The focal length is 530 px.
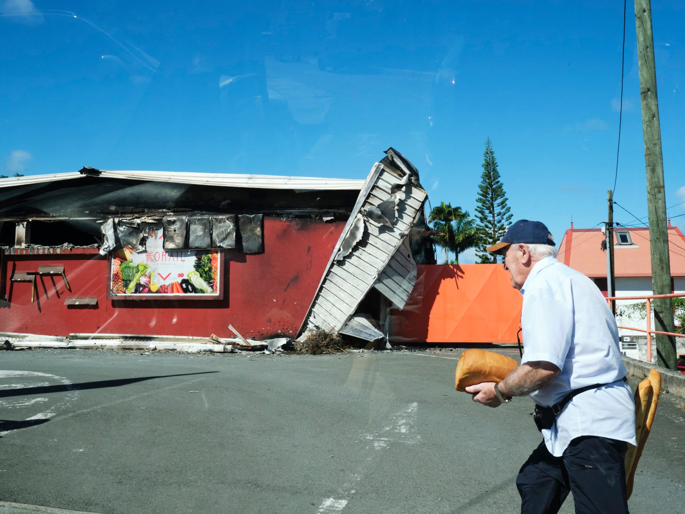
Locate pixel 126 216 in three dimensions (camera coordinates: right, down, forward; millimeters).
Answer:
(-6020, -1128, 14633)

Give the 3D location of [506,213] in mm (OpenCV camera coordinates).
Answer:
(16177, -4277, 51812)

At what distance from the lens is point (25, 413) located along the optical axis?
5.79 meters

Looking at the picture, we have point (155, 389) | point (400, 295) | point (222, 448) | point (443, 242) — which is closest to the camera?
point (222, 448)

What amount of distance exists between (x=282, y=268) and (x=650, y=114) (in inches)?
346

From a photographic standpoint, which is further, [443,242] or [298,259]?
[443,242]

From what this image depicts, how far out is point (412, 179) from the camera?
12812mm

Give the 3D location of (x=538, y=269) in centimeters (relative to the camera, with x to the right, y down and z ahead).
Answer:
(86, 5, 232)

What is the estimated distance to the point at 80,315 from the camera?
48.1ft

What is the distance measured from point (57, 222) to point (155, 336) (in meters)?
4.71

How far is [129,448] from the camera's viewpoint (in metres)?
4.63

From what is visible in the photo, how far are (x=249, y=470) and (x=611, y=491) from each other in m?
2.87

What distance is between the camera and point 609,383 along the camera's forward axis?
2.13 metres

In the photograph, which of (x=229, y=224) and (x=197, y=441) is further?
(x=229, y=224)

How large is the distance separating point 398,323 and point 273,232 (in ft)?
13.4

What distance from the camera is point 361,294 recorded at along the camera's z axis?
12.6 meters

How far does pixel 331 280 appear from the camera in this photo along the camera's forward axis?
1299 cm

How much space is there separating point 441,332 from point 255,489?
10.9 metres

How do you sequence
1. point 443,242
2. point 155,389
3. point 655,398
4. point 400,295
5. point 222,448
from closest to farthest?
point 655,398 < point 222,448 < point 155,389 < point 400,295 < point 443,242

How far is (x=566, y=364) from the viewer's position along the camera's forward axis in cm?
215

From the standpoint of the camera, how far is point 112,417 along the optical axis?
5.60 metres

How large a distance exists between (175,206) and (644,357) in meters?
15.6

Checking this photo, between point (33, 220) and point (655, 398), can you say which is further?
point (33, 220)
